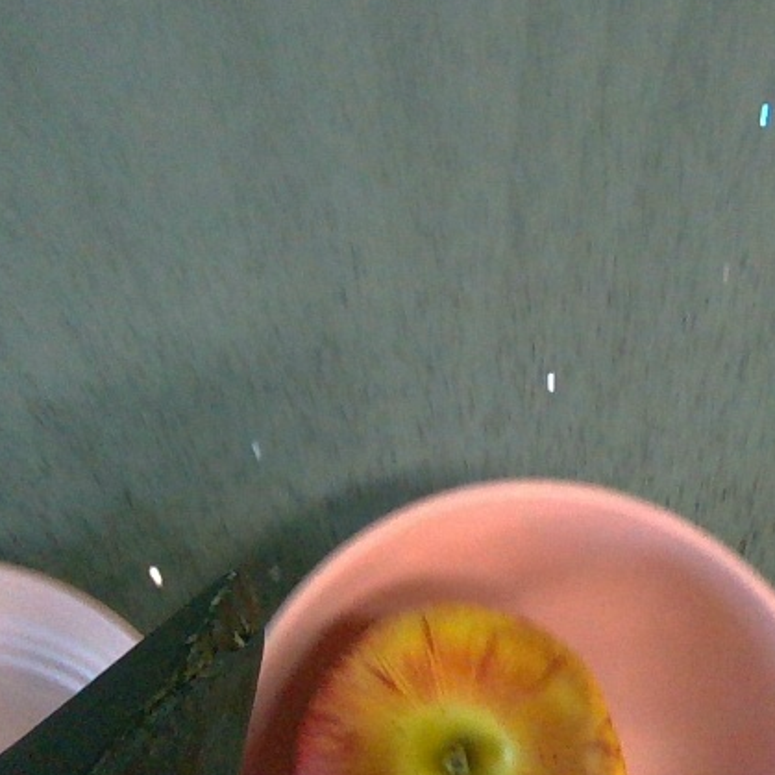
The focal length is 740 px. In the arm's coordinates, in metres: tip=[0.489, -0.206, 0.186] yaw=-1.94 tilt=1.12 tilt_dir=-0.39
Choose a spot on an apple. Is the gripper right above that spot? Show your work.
Apple: at (461, 757)
Where the gripper would land: (515, 684)
Error right in the image ~ -0.010 m
Error up in the image ~ -0.013 m
Image right, in the arm's axes = (cos(yaw), sin(yaw)) = (cos(-1.94), sin(-1.94)) = (-0.361, -0.933)
Image up, in the arm's axes = (-sin(yaw), cos(yaw)) = (0.933, -0.361)
Move = error right * image right + error up * image up = -0.010 * (-0.361, -0.933) + (-0.013) * (0.933, -0.361) = (-0.009, 0.014) m
Goal = tip + move = (0.489, -0.206) + (-0.009, 0.014) = (0.480, -0.192) m
Length of the move = sqrt((-0.009)**2 + 0.014**2) = 0.017 m
Lined up (within 0.02 m)? 0.017 < 0.02, so yes
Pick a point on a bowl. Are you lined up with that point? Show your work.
Bowl: at (729, 655)
Where the gripper would land: (515, 684)
Error right in the image ~ 0.053 m
Error up in the image ~ 0.013 m
Image right, in the arm's axes = (cos(yaw), sin(yaw)) = (cos(-1.94), sin(-1.94)) = (-0.361, -0.933)
Image up, in the arm's axes = (-sin(yaw), cos(yaw)) = (0.933, -0.361)
Move = error right * image right + error up * image up = 0.053 * (-0.361, -0.933) + 0.013 * (0.933, -0.361) = (-0.007, -0.054) m
Goal = tip + move = (0.489, -0.206) + (-0.007, -0.054) = (0.482, -0.260) m
Length of the move = sqrt((-0.007)**2 + (-0.054)**2) = 0.054 m
Lined up (within 0.02 m)? 0.054 >= 0.02, so no
